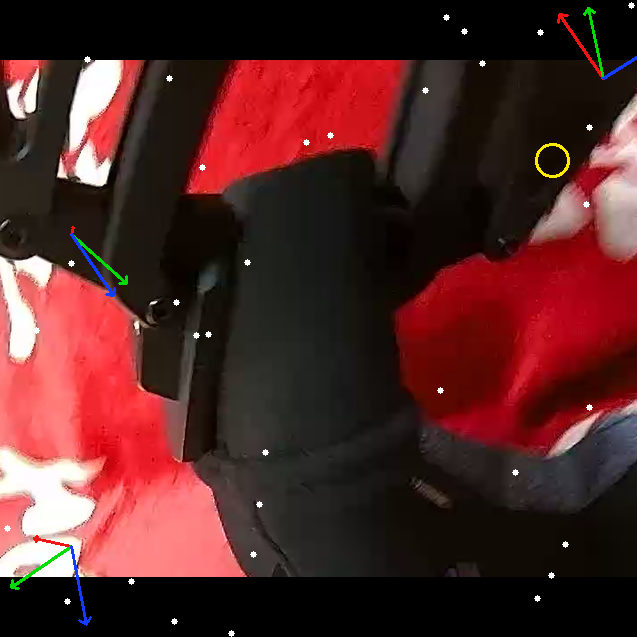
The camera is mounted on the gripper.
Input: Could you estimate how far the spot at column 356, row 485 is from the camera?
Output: 8.8cm
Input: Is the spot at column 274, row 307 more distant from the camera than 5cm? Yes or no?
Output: Yes
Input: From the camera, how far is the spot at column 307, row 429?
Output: 8.7cm
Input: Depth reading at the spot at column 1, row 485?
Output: 40.6cm
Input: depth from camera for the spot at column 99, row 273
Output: 8.0cm
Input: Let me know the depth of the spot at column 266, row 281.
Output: 8.6cm
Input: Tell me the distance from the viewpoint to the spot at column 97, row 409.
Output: 34.3cm
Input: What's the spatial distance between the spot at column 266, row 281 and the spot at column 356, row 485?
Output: 3.6cm
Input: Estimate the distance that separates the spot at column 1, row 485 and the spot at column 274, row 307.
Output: 43.9cm
